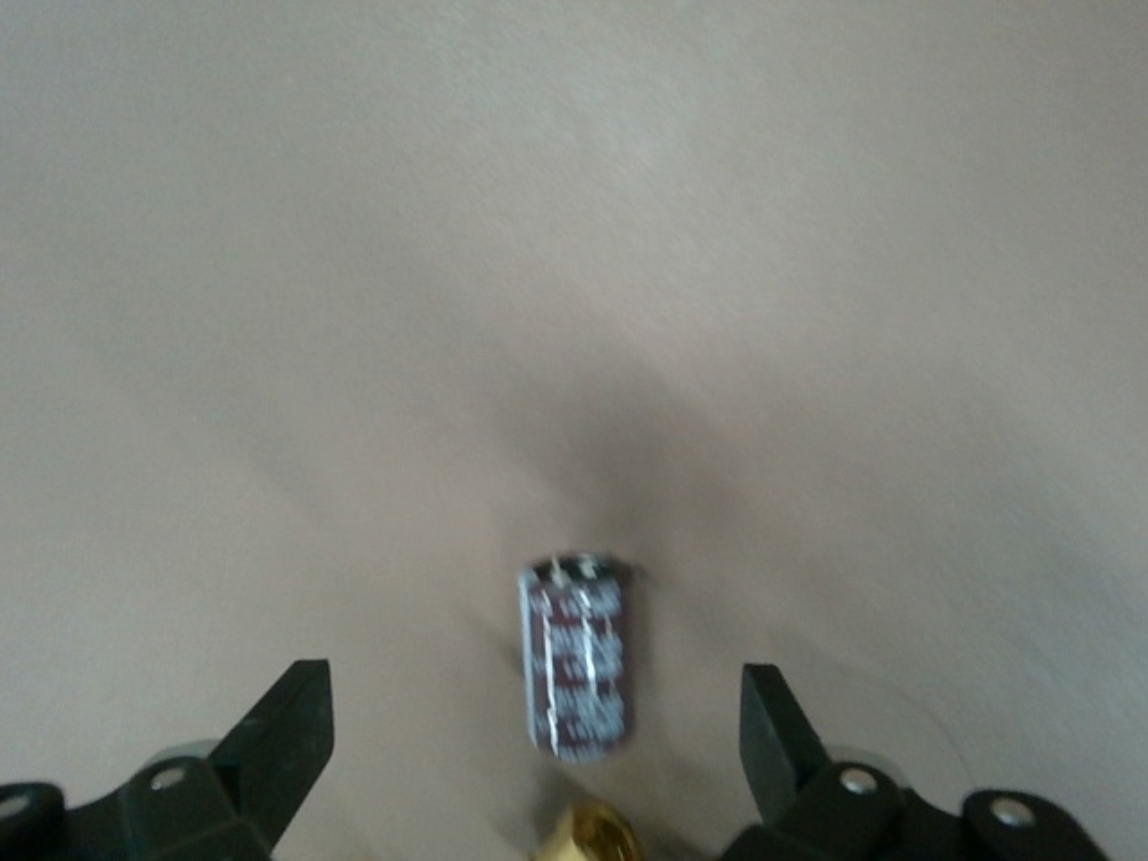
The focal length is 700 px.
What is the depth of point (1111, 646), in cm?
17.1
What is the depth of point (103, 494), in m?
0.234
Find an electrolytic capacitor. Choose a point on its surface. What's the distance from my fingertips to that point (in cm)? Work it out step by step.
Where the fingertips would meet: at (536, 700), depth: about 16.4 cm
Electrolytic capacitor: at (571, 592), depth: about 17.5 cm
Ahead = object depth - fingertip depth = 17.5 - 16.4 = 1.1 cm
Right of the fingertips: about 0.8 cm
Down from the fingertips: about -2.3 cm
Distance = sqrt(ahead^2 + right^2 + down^2) = sqrt(1.1^2 + 0.8^2 + (-2.3)^2) = 2.7 cm
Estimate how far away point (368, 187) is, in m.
0.197
